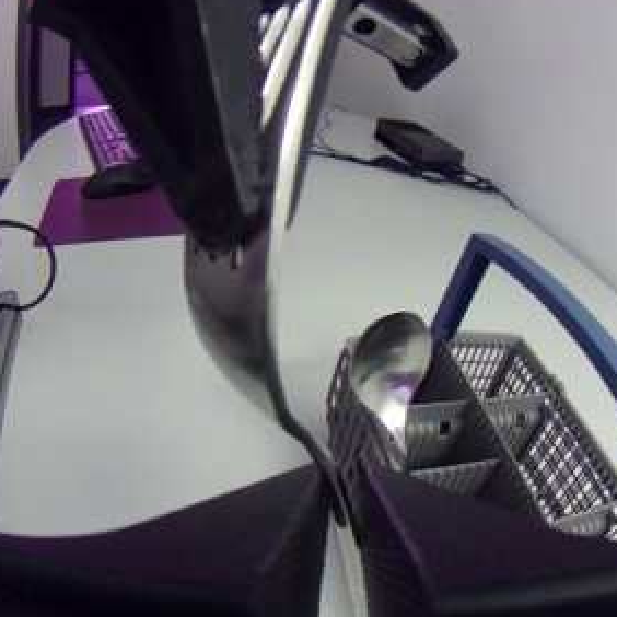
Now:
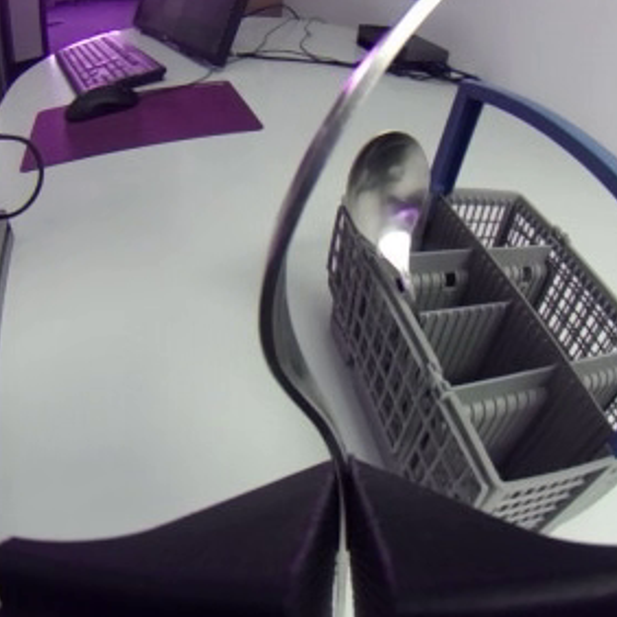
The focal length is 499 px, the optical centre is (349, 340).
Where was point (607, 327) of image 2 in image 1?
[592, 479]
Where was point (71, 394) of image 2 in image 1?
[70, 497]
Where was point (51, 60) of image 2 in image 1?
[75, 122]
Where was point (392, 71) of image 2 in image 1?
[407, 172]
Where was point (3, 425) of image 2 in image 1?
[2, 517]
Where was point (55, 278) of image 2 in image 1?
[61, 372]
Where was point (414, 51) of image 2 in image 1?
[430, 151]
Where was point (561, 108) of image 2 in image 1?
[570, 219]
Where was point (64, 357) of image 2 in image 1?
[65, 458]
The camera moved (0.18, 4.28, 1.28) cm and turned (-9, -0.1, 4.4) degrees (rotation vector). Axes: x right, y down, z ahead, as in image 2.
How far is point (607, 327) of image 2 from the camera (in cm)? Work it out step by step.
Same point in image 1: (592, 479)
Lens distortion: too large to triangulate
Depth ≈ 29.6 cm
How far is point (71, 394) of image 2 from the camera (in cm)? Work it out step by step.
Same point in image 1: (70, 497)
Lens distortion: too large to triangulate
Depth ≈ 32.1 cm
